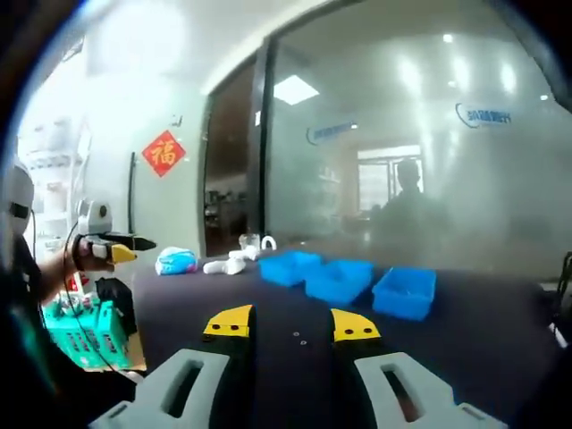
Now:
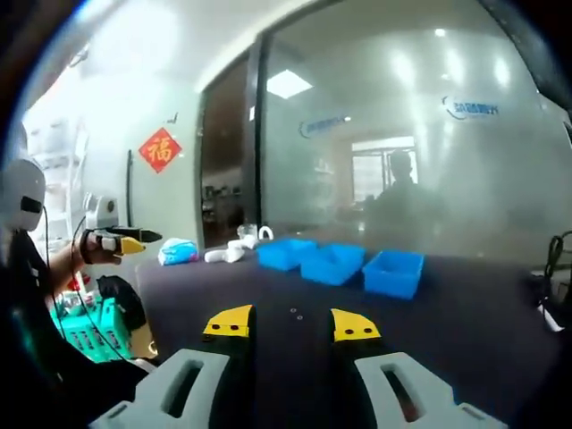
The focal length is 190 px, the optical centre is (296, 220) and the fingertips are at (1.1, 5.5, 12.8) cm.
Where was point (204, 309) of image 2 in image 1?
[200, 323]
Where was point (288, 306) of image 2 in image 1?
[291, 326]
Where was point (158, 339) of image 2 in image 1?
[149, 353]
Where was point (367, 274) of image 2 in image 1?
[377, 295]
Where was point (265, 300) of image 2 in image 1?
[266, 310]
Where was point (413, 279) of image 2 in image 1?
[425, 300]
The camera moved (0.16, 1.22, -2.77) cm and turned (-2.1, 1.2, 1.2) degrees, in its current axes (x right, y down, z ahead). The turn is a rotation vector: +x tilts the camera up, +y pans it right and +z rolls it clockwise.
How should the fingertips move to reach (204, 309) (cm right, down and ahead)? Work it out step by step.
Same point in image 1: (200, 323)
Lens distortion: too large to triangulate
Depth ≈ 29.2 cm
Right of the camera ≈ -16.9 cm
Down from the camera ≈ 16.5 cm
From the fingertips = (right, down, depth) − fingertips = (-16.9, 16.5, 29.2) − (1.1, 5.5, 12.8) = (-18.0, 11.0, 16.4) cm
Between the fingers? no
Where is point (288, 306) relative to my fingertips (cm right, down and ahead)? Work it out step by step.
Same point in image 1: (291, 326)
Lens distortion: too large to triangulate
Depth ≈ 32.1 cm
Right of the camera ≈ -1.4 cm
Down from the camera ≈ 15.6 cm
From the fingertips = (right, down, depth) − fingertips = (-1.4, 15.6, 32.1) − (1.1, 5.5, 12.8) = (-2.5, 10.1, 19.3) cm
Between the fingers? no
